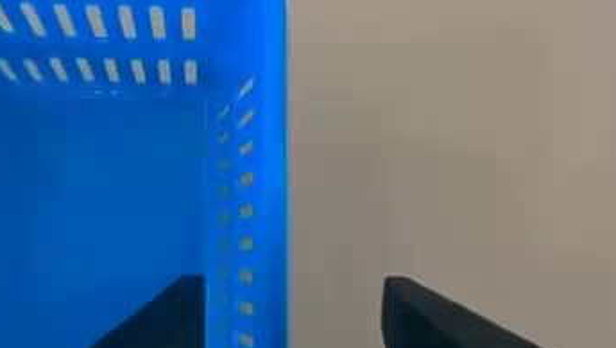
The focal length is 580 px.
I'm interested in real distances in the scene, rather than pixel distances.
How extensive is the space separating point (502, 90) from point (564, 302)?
7.1cm

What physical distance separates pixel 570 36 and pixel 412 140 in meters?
0.065

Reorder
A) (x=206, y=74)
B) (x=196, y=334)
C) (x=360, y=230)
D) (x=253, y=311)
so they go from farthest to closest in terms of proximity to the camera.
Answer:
(x=360, y=230) > (x=206, y=74) > (x=253, y=311) > (x=196, y=334)

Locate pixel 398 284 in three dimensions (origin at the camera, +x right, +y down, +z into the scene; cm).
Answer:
(1.6, 1.9, 10.4)

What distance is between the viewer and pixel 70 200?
15.8 centimetres

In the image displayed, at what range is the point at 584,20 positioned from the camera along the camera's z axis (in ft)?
0.669

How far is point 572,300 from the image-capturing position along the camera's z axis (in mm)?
194

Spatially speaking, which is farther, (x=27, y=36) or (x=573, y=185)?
(x=573, y=185)

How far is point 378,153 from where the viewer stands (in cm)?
18.6

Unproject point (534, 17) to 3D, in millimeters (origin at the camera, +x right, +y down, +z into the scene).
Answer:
(73, -51, 201)

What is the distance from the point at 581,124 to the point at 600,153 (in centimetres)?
1.1

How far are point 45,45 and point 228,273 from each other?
0.236ft

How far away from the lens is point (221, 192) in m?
0.156

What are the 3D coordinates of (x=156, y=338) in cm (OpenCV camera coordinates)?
(-2.0, 2.2, 7.5)

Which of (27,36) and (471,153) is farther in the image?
(471,153)

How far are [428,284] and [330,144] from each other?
53 mm

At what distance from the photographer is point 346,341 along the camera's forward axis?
0.178 metres

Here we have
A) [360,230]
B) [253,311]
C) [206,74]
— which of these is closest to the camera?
[253,311]

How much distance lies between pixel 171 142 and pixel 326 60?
5.6 centimetres

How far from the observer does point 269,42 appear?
0.110m

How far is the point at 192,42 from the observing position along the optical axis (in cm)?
13.6

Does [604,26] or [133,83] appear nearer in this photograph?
[133,83]

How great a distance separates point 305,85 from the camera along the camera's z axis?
0.184 m
